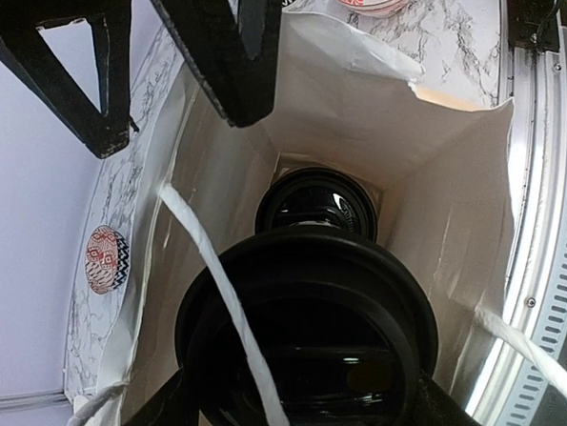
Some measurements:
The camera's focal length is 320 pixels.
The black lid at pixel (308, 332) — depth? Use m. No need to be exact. about 0.08 m
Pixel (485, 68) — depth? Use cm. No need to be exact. about 30 cm
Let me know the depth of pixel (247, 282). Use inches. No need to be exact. about 3 in
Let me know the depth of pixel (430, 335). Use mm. about 85 mm
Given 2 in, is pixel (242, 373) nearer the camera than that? nope
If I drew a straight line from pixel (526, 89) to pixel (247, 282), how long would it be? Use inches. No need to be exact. about 15 in
